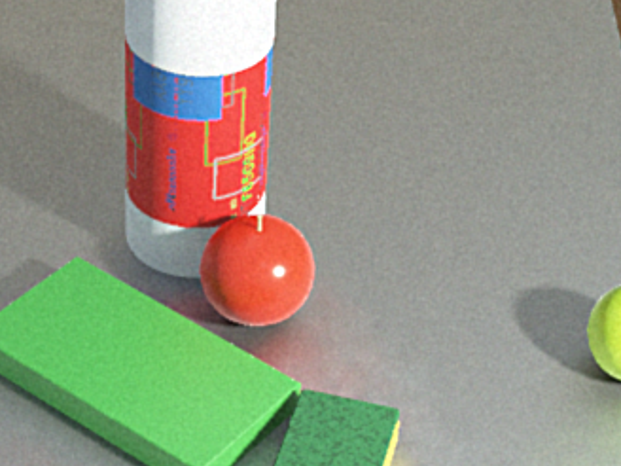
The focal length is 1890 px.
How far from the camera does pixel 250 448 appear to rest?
1.078m

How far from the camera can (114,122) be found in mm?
1315

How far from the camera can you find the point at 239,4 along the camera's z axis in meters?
1.072

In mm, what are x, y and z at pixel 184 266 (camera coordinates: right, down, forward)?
(-79, 21, 1188)

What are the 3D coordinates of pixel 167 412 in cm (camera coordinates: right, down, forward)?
(-8.0, 10.1, 107.2)

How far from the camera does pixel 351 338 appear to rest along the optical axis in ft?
3.800

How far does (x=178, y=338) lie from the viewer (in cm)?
111.9

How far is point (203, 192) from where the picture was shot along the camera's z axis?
1.150 meters

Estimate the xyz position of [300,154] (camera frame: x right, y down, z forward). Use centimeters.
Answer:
(-0.7, -5.4, 129.8)

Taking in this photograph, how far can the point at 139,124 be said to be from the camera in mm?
1137

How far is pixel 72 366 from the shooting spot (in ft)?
3.597

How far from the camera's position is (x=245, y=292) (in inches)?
44.20
